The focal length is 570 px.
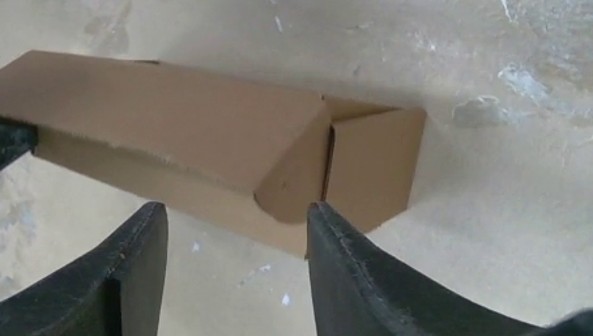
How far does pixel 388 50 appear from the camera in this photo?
0.279m

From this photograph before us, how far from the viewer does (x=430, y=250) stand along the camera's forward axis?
0.283 meters

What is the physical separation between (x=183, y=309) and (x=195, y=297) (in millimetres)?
16

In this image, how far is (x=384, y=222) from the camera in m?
0.293

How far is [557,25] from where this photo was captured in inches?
9.49

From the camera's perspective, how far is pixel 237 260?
13.68 inches

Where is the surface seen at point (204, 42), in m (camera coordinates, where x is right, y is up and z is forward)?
(-0.056, 0.076, 0.338)

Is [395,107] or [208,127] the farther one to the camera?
[395,107]

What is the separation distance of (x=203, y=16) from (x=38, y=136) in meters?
0.126

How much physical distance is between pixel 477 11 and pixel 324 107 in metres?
0.098

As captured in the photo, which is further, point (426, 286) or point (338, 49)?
point (338, 49)

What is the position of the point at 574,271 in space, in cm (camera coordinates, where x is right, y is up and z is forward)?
(11.6, -4.3, 25.1)

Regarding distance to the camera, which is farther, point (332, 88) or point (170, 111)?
point (332, 88)

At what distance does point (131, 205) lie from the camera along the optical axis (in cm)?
39.4

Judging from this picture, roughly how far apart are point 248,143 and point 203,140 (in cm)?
1.8

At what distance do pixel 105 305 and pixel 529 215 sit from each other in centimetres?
21.8

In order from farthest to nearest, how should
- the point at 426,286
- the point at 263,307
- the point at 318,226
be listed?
1. the point at 263,307
2. the point at 318,226
3. the point at 426,286

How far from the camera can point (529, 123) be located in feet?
0.827

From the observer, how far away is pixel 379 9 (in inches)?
10.98

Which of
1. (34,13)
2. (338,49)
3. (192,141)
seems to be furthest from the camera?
(34,13)

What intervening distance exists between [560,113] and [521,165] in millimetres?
27

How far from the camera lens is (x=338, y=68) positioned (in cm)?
29.4

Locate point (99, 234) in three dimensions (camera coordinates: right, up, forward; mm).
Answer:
(-148, -50, 416)
